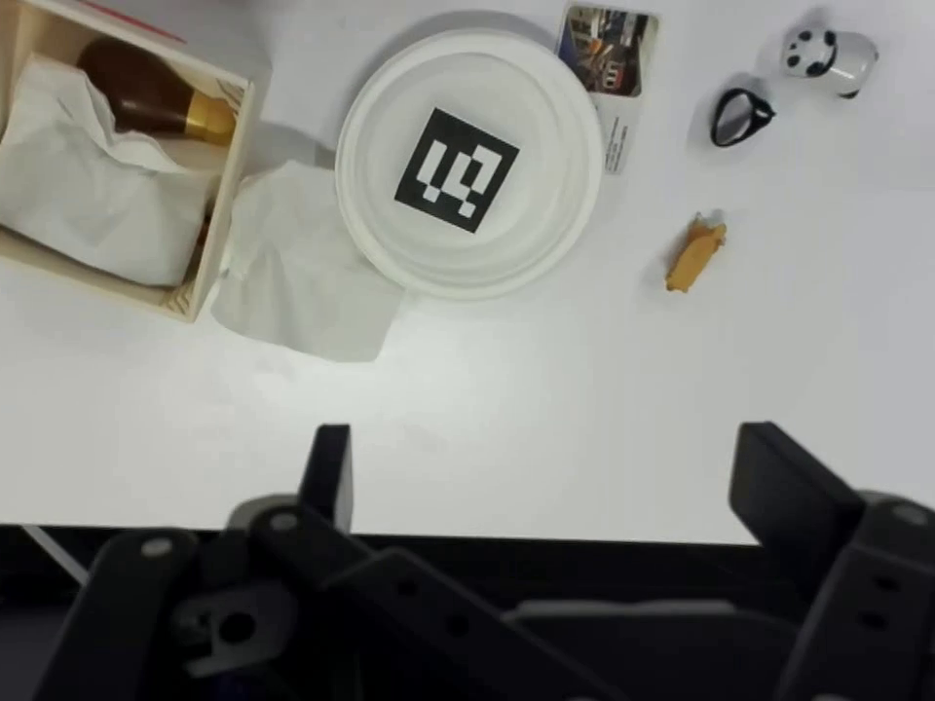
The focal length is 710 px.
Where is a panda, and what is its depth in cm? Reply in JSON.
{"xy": [845, 65], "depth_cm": 39.3}
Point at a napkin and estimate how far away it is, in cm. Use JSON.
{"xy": [309, 273], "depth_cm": 42.8}
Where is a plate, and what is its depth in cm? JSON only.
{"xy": [547, 194], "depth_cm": 42.6}
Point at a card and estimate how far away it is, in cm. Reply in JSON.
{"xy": [610, 58], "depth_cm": 39.4}
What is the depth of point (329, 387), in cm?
48.9
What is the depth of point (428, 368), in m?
0.486
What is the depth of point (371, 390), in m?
0.491
